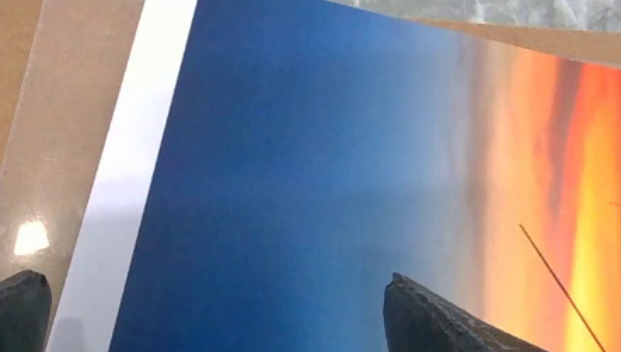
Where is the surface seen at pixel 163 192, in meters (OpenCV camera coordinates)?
(-0.044, 0.005, 0.178)

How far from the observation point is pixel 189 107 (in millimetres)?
190

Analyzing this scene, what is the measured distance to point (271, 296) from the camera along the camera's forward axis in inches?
6.79

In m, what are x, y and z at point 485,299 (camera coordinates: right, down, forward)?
(0.052, 0.037, 0.186)

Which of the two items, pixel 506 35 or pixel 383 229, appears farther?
pixel 506 35

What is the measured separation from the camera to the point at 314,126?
0.646ft

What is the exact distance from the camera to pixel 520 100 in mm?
217

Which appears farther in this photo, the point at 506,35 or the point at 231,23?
the point at 506,35

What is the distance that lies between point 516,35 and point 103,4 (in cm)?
14.8

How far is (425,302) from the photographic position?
120mm

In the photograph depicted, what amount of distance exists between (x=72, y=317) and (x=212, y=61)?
9.2cm

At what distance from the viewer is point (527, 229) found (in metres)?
0.20

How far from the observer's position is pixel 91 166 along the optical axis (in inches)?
6.99

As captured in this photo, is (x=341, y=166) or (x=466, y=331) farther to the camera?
(x=341, y=166)

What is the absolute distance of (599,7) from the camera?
25.1 cm

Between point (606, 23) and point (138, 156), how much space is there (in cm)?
18.5

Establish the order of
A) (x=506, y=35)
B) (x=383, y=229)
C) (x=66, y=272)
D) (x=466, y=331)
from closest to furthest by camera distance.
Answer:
(x=466, y=331) < (x=66, y=272) < (x=383, y=229) < (x=506, y=35)

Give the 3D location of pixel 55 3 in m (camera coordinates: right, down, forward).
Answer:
(-0.086, -0.058, 0.199)

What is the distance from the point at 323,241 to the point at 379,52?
71 mm

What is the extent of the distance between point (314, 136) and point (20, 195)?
0.302ft

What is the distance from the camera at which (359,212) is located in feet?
0.62

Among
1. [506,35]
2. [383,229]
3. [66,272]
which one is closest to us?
[66,272]

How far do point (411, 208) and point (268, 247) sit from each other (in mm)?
47
